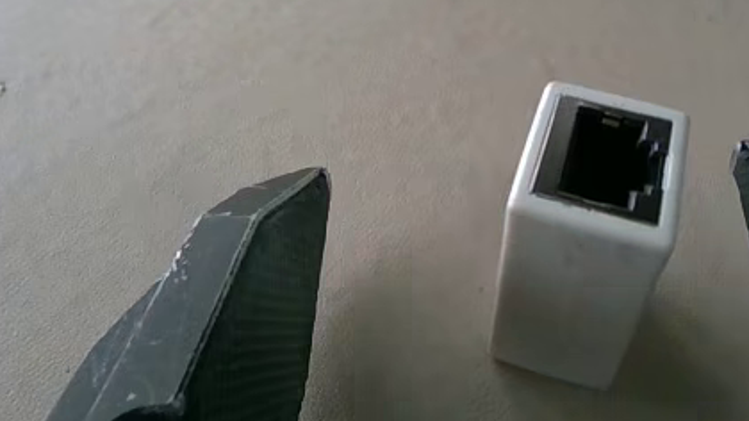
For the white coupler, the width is 19 mm.
